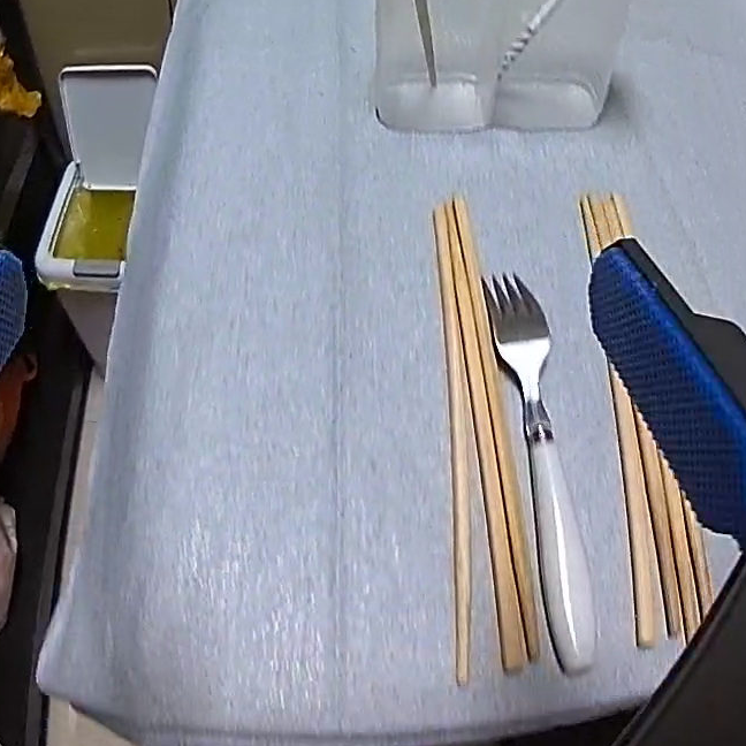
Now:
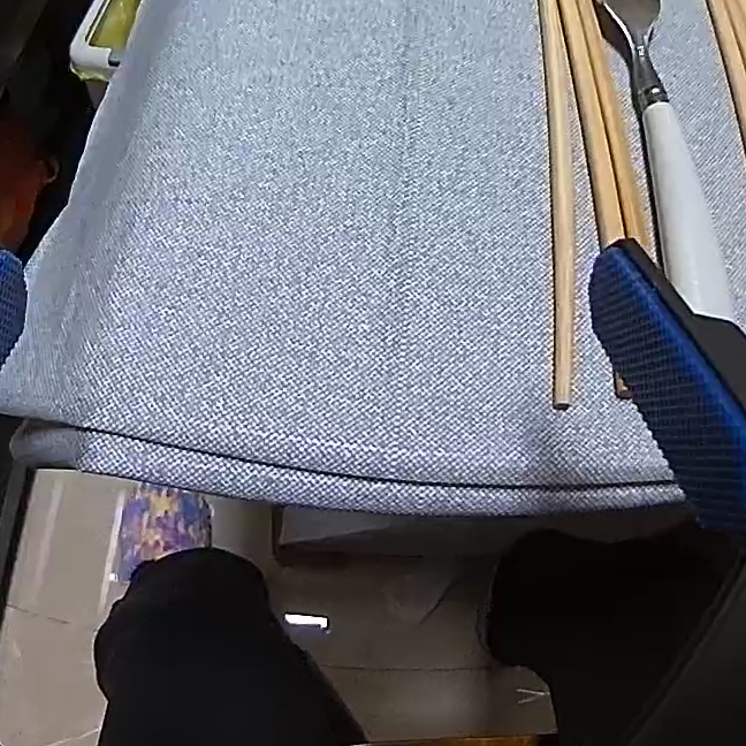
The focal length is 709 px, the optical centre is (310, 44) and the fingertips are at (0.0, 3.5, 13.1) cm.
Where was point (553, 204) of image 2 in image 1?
[455, 537]
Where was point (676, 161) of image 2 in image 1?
[557, 498]
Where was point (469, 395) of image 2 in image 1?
[396, 683]
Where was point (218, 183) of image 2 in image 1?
[201, 552]
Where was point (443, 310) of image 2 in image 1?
[375, 629]
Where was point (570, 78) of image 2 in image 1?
[471, 423]
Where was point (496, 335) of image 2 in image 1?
[414, 642]
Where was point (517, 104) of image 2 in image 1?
[427, 453]
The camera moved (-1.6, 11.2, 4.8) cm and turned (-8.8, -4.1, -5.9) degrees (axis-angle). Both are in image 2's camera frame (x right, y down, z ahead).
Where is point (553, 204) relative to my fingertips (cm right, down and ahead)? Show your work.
Match in image 1: (455, 537)
Lens distortion: too large to triangulate
Depth ≈ 18.9 cm
Right of the camera ≈ 6.9 cm
Down from the camera ≈ 4.5 cm
Offset = (right, down, depth) - fingertips = (6.9, 4.5, 18.9) - (0.0, 3.5, 13.1) = (6.9, 1.0, 5.8) cm
Between the fingers? no
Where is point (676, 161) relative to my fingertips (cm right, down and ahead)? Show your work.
Match in image 1: (557, 498)
Lens distortion: too large to triangulate
Depth ≈ 18.9 cm
Right of the camera ≈ 10.9 cm
Down from the camera ≈ 3.5 cm
Offset = (right, down, depth) - fingertips = (10.9, 3.5, 18.9) - (0.0, 3.5, 13.1) = (10.9, 0.0, 5.8) cm
Between the fingers? no
